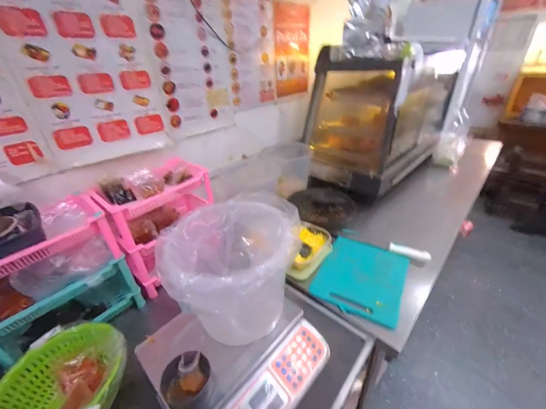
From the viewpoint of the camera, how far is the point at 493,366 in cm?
123.2

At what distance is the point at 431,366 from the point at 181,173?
148.9cm

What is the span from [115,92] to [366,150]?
3.429 ft

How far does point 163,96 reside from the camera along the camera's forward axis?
31.64 inches

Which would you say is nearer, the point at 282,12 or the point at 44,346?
the point at 44,346

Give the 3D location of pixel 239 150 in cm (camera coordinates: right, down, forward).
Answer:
(-15.0, -24.7, 112.4)

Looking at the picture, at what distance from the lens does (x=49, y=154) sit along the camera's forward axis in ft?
2.191

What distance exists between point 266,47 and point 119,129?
69.5cm

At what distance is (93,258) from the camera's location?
0.673m

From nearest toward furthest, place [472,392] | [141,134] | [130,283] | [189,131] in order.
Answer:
[130,283] < [141,134] < [189,131] < [472,392]

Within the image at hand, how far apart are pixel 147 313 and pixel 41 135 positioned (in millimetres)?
568

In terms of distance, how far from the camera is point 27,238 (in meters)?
0.512

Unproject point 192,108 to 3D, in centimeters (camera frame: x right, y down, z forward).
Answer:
(-29.4, -35.1, 90.2)

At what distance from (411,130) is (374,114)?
30.2cm

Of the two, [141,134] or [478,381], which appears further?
[478,381]

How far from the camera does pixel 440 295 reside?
5.368 feet

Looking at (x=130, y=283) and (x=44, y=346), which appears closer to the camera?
(x=44, y=346)

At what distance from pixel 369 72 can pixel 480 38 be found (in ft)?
4.449

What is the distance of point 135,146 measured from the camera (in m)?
0.796

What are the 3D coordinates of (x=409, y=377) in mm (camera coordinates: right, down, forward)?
(664, 844, 1206)

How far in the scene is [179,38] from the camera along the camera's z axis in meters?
0.791

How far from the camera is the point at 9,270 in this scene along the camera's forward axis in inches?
19.77

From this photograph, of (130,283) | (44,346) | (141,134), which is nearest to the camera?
(44,346)
